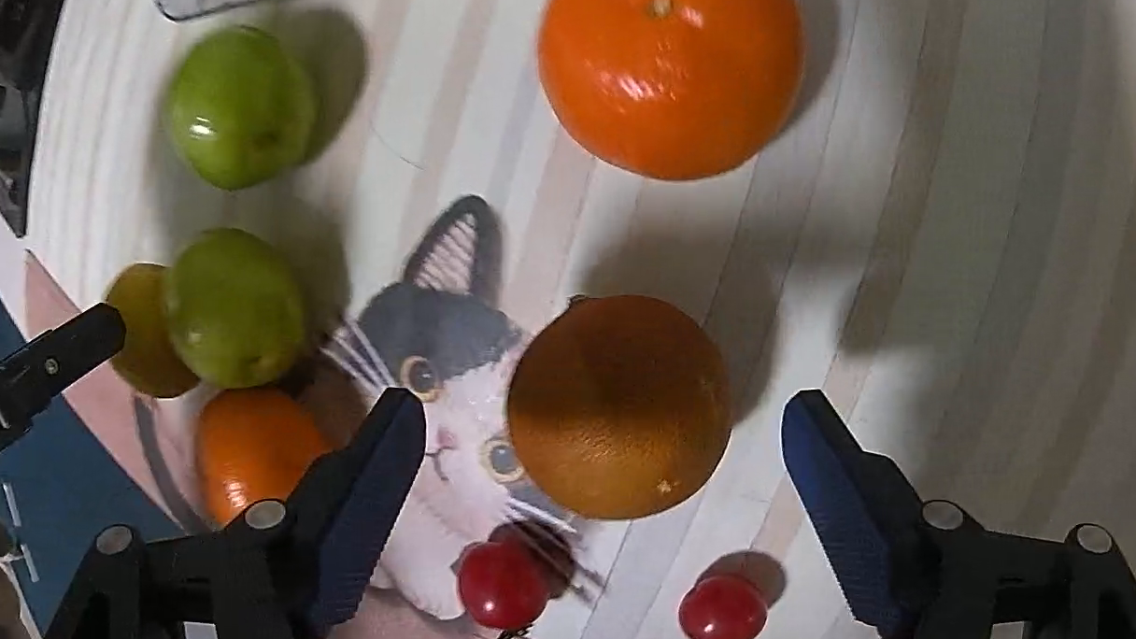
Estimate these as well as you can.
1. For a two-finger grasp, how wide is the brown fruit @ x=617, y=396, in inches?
Maybe 2 in.
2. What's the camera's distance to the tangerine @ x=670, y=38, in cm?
About 11 cm from the camera.
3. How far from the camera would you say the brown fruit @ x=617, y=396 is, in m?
Its depth is about 0.12 m.
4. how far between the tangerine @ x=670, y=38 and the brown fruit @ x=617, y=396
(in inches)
Roughly 3 in in a straight line.
